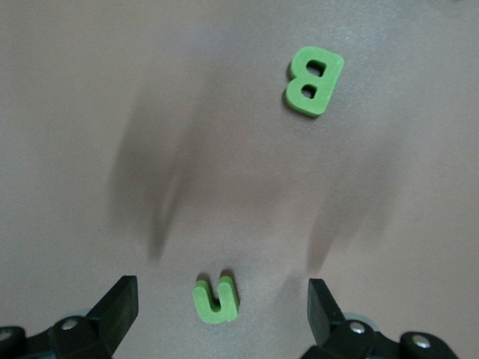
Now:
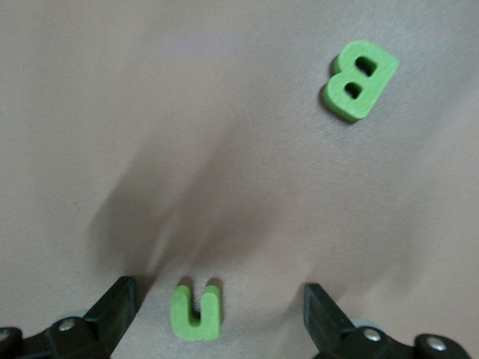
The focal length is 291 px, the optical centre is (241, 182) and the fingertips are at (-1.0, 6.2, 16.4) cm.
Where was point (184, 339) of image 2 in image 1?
[211, 323]
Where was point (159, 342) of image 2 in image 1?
[191, 329]
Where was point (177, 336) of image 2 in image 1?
[204, 321]
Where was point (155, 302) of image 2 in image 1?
[181, 297]
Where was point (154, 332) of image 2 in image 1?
[186, 322]
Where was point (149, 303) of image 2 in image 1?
[176, 299]
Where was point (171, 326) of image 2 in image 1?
[198, 314]
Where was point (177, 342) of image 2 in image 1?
[205, 326]
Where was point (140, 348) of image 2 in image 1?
[177, 336]
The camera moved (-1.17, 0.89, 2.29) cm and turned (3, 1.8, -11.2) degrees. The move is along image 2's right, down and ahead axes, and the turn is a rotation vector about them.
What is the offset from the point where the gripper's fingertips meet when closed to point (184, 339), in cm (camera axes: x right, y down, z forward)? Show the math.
In image 1: (211, 323)
Lens distortion: small
Corrected for the turn = (211, 323) rotated by (-3, -1.8, 11.2) degrees = (172, 333)
Shift in x = 172 - 184 = -12 px
Pixels from centre = 172 - 241 = -69 px
Depth = (focal length * move right - pixels from centre * move ahead) / shift = (291 * (-1.17) - (-69) * 2.29) / (-12) = (-340.47 - (-158.01)) / (-12) = -182.46 / (-12) = 15.2 cm
Right of the camera = (x - centre x) * depth / focal length = (184 - 241) * 15.2 / 291 = -3.0 cm
Down from the camera = (y - centre y) * depth / focal length = (339 - 182) * 15.2 / 291 = 8.2 cm
Offset = (right, down, depth) - fingertips = (-3.0, 8.2, 15.2) - (-1.0, 6.2, 16.4) = (-2.0, 2.0, -1.2) cm
If I closed now, would that point be between the fingertips? no
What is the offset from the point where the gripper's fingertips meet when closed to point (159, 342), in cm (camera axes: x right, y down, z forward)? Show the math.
In image 1: (191, 329)
Lens distortion: small
Corrected for the turn = (191, 329) rotated by (-3, -1.8, 11.2) degrees = (150, 336)
Shift in x = 150 - 159 = -9 px, too small to triangulate
Depth: about 14.6 cm
Right of the camera = (x - centre x) * depth / focal length = (159 - 241) * 14.6 / 291 = -4.1 cm
Down from the camera = (y - centre y) * depth / focal length = (342 - 182) * 14.6 / 291 = 8.0 cm
Offset = (right, down, depth) - fingertips = (-4.1, 8.0, 14.6) - (-1.0, 6.2, 16.4) = (-3.1, 1.8, -1.8) cm
If I closed now, would that point be between the fingertips? maybe
